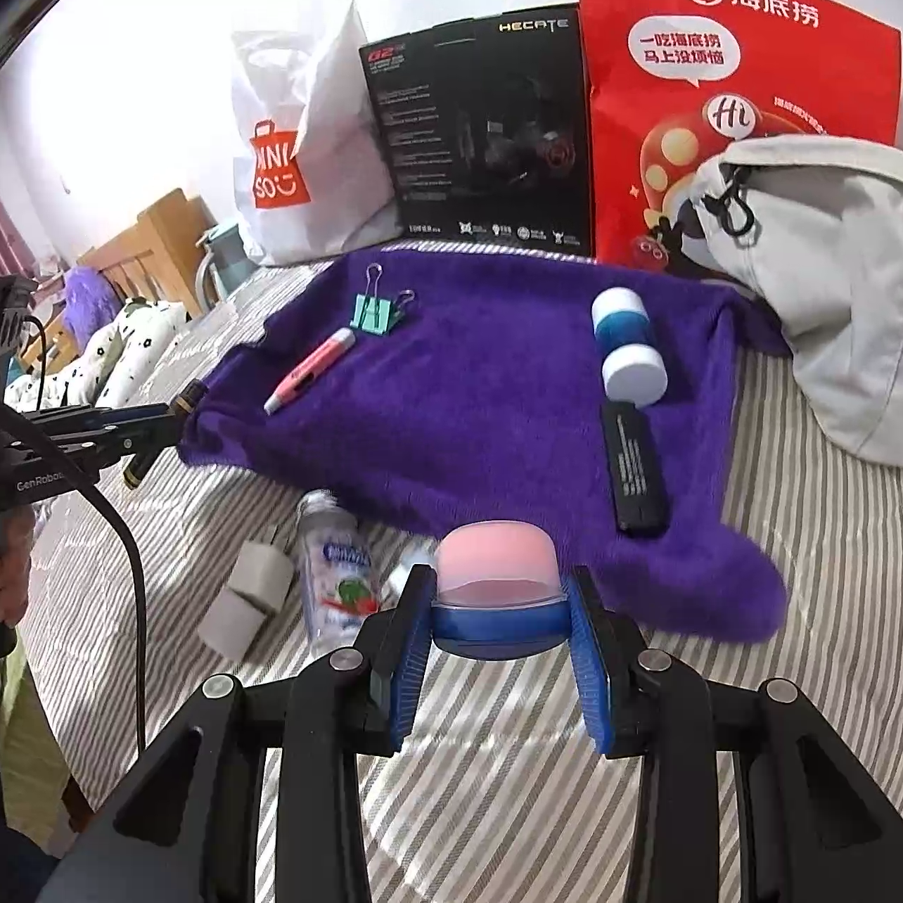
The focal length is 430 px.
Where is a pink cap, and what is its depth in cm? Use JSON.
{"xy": [489, 565], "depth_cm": 11.0}
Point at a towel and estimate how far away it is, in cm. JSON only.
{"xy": [465, 415], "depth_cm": 25.3}
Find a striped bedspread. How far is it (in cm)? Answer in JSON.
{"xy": [462, 825], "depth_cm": 13.3}
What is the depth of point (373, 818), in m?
0.135
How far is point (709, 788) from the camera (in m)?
0.043
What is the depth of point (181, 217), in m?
0.612
